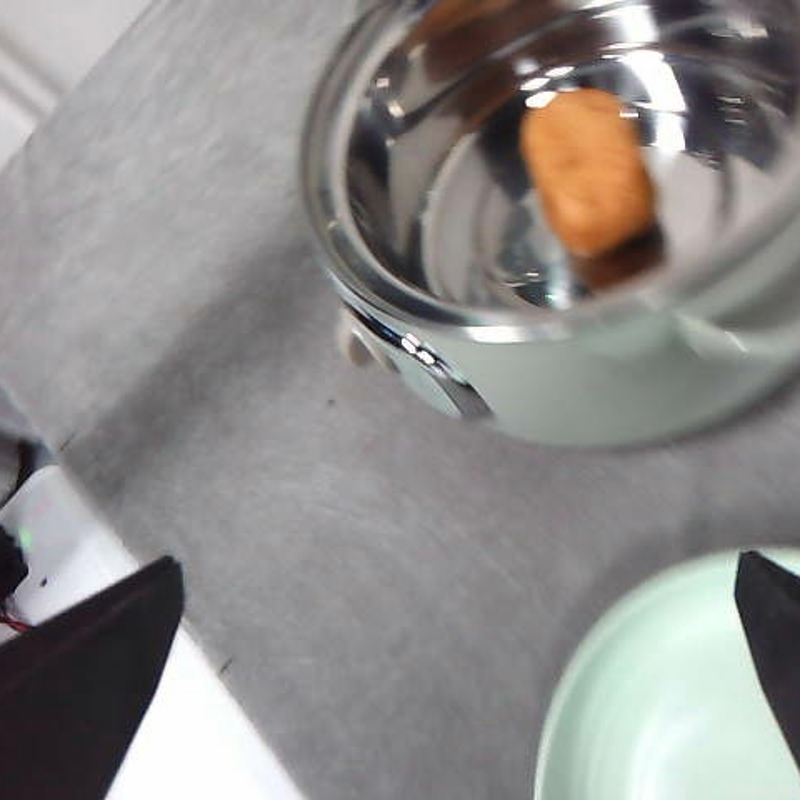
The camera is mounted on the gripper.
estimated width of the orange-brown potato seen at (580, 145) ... 1.9in.
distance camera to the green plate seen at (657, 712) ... 12.6in.
